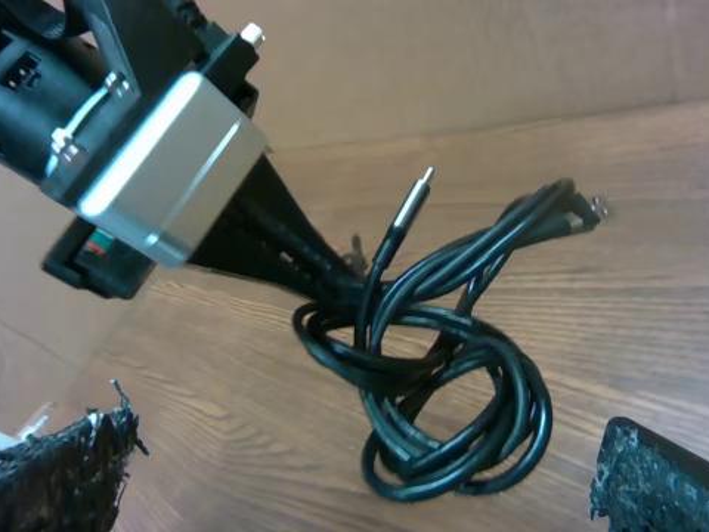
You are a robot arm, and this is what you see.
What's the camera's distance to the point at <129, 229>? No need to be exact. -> 4 inches
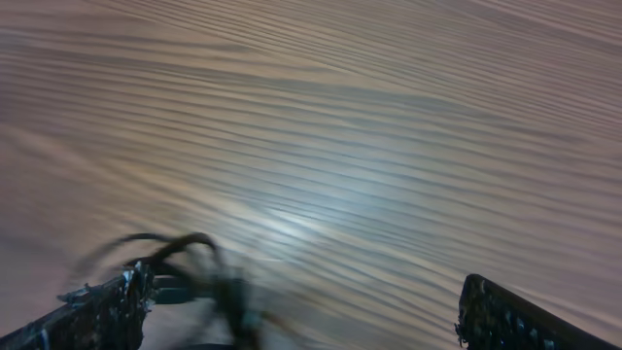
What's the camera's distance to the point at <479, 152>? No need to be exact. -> 9 inches
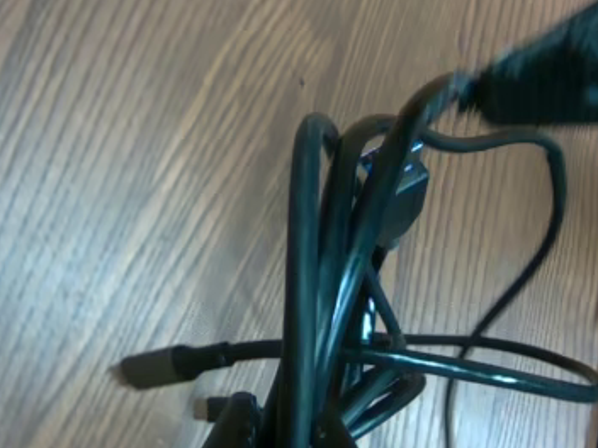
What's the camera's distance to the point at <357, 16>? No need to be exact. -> 17 inches
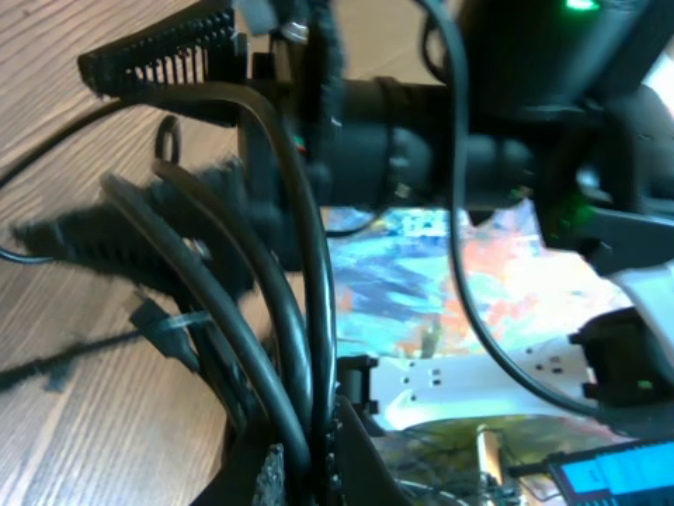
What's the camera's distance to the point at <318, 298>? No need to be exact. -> 3 inches
